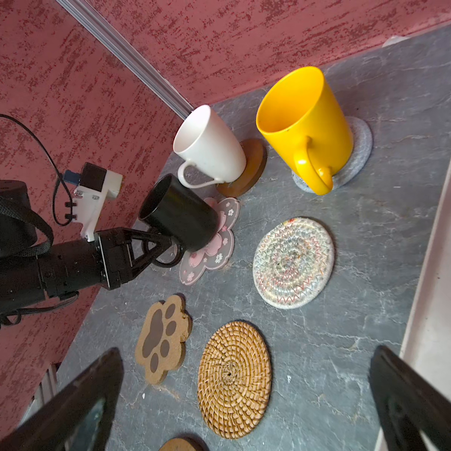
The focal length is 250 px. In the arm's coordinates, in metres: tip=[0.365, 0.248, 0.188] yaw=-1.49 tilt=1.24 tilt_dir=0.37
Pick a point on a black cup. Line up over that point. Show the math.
Black cup: pixel (178, 218)
Going straight down, the gripper lands at: (378, 397)
Offset right in the image ≈ -0.183 m
Offset up in the image ≈ 0.209 m
Image right, in the arm's axes = (cos(yaw), sin(yaw)) = (cos(-1.49), sin(-1.49)) = (0.081, -0.997)
Image up, in the arm's axes = (-sin(yaw), cos(yaw)) = (0.997, 0.081)
Move = offset right * image right + offset up * image up = -0.183 * (0.081, -0.997) + 0.209 * (0.997, 0.081) = (0.194, 0.199) m
New position = tip + move = (0.365, 0.248) + (0.194, 0.199) = (0.559, 0.447) m
Length of the move = sqrt(0.194^2 + 0.199^2) = 0.278 m
Lined up before moving (within 0.02 m)? 0.278 >= 0.02, so no
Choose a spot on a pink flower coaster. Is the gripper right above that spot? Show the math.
Pink flower coaster: pixel (218, 241)
Going straight down, the gripper lands at: (378, 397)
Offset right in the image ≈ -0.177 m
Offset up in the image ≈ 0.207 m
Image right, in the arm's axes = (cos(yaw), sin(yaw)) = (cos(-1.49), sin(-1.49)) = (0.081, -0.997)
Image up, in the arm's axes = (-sin(yaw), cos(yaw)) = (0.997, 0.081)
Move = offset right * image right + offset up * image up = -0.177 * (0.081, -0.997) + 0.207 * (0.997, 0.081) = (0.192, 0.193) m
New position = tip + move = (0.365, 0.248) + (0.192, 0.193) = (0.557, 0.441) m
Length of the move = sqrt(0.192^2 + 0.193^2) = 0.272 m
Lined up (within 0.02 m)? 0.272 >= 0.02, so no
